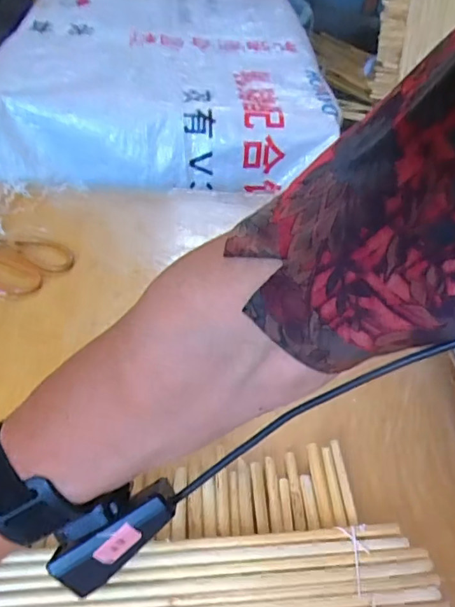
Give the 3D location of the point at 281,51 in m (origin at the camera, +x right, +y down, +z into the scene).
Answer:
(0.086, -0.381, 0.800)

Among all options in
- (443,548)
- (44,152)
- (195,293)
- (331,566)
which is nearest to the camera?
(195,293)

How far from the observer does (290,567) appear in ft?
0.92

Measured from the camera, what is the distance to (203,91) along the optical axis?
0.68 meters

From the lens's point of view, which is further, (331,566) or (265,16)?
(265,16)

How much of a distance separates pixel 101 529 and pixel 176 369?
11.1 centimetres

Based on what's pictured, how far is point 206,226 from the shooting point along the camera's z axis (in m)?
0.56

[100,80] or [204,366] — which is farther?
[100,80]

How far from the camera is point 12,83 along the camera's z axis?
0.62 m

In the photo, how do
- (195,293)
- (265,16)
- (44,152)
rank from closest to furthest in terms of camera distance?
(195,293) < (44,152) < (265,16)

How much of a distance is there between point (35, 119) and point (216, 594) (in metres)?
0.57

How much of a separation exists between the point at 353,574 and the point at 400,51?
4.238ft

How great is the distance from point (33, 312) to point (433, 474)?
363 millimetres

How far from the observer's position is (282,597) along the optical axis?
0.27 m

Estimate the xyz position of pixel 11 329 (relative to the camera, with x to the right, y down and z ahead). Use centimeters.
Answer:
(-18.4, 2.5, 43.9)

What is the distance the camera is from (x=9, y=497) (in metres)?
0.22

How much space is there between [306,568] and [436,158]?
24.3 cm

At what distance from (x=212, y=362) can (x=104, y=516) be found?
0.11m

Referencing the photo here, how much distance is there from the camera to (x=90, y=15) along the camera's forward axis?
0.85 metres

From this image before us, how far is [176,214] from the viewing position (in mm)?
564

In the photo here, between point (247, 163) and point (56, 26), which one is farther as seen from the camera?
point (56, 26)

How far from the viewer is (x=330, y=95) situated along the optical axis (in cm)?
71.0

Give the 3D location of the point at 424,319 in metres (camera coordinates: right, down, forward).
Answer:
(0.069, 0.006, 0.167)
